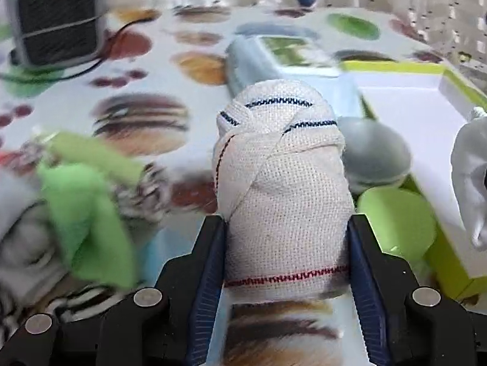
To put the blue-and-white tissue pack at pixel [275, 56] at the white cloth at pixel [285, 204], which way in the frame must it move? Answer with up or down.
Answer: down
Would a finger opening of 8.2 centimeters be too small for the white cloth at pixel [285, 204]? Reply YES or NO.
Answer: NO
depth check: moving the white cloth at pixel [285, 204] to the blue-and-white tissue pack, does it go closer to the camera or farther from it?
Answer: farther
